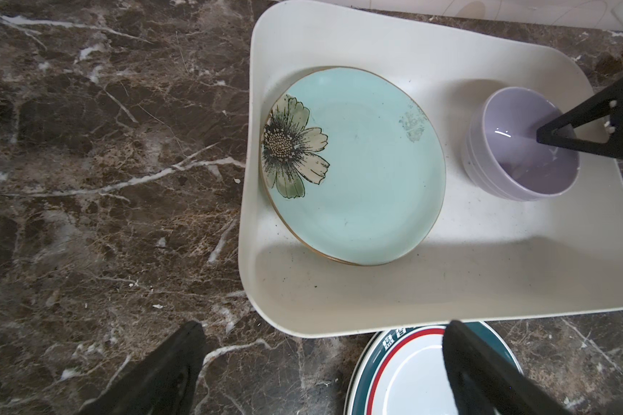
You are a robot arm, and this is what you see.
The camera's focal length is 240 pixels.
### How far away from the viewer does the plastic bin at (504,245) sit? A rough figure will do.
Roughly 0.28 m from the viewpoint.

### Which way must you shift to be aligned with the plastic bin at (504,245): left or right?
Should be right.

